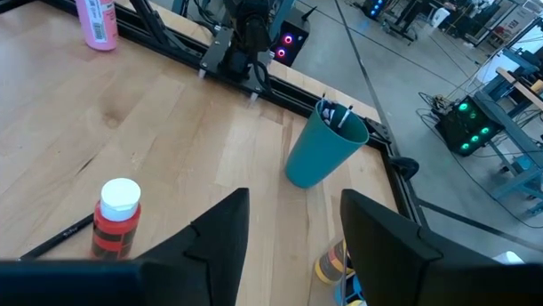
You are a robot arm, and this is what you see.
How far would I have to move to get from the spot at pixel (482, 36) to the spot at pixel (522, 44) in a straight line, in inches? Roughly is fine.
Roughly 73 in in a straight line.

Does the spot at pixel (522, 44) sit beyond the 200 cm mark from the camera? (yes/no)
yes

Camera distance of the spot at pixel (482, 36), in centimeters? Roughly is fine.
Close to 491 cm.

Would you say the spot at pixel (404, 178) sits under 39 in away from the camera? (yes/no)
yes

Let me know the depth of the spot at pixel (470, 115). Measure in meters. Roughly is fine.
Approximately 3.08 m.

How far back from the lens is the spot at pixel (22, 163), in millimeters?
Estimated at 297 mm.

